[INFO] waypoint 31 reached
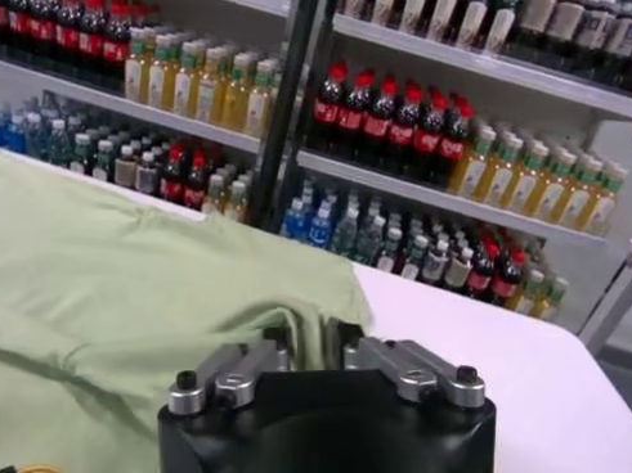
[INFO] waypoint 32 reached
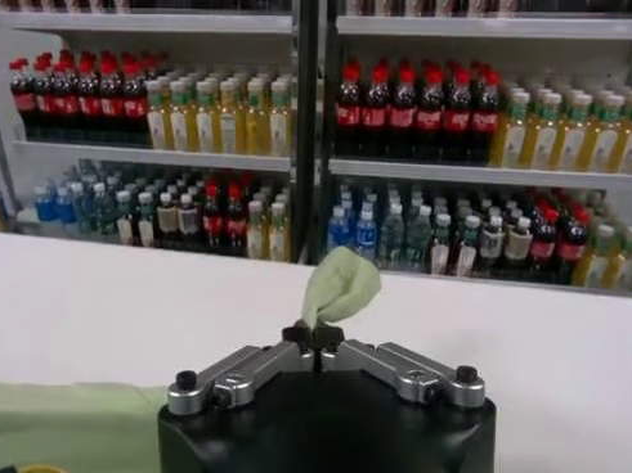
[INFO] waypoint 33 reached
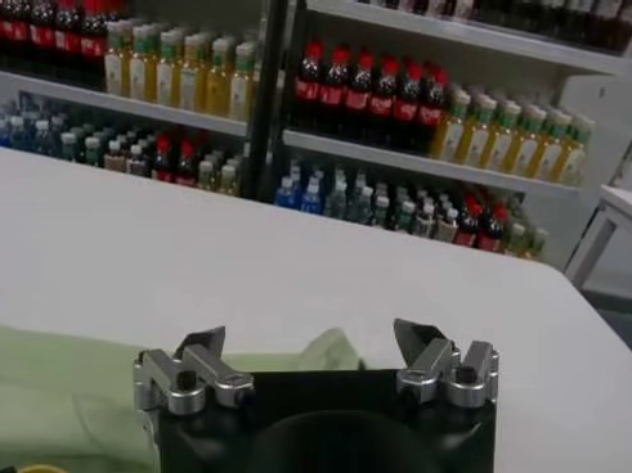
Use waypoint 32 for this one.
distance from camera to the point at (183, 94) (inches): 47.2
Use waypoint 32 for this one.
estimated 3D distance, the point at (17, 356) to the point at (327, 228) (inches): 38.7
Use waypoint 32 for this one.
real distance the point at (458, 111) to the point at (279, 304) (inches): 34.4
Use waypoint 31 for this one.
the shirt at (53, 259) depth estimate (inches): 14.6
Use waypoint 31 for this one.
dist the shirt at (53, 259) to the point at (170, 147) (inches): 41.6
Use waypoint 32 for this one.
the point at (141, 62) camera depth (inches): 49.3
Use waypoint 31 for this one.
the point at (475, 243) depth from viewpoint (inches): 51.8
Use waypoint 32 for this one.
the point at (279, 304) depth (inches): 17.8
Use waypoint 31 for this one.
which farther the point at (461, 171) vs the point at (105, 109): point at (105, 109)
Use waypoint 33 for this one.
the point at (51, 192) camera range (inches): 18.9
